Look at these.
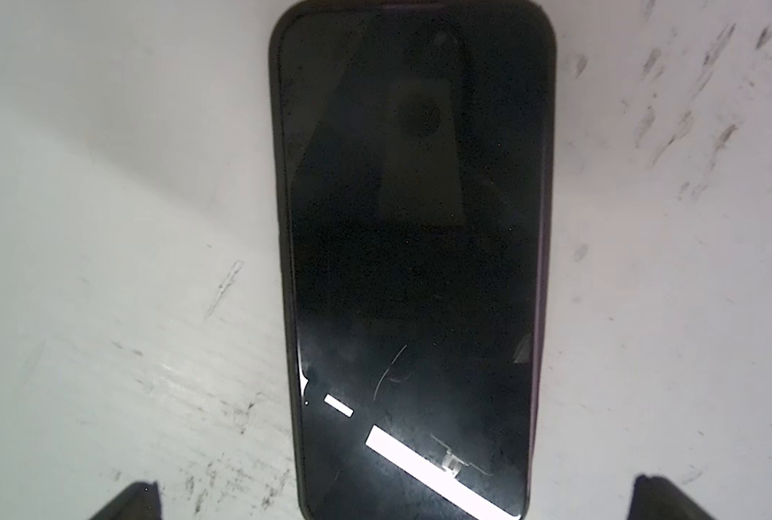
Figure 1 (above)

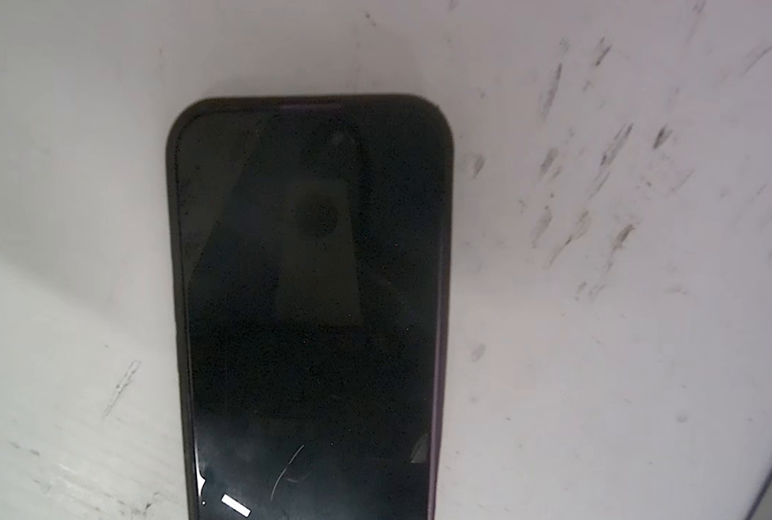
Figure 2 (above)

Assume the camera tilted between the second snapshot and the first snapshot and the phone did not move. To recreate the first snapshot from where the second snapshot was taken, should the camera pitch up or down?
down

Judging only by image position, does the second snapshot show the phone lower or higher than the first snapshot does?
lower

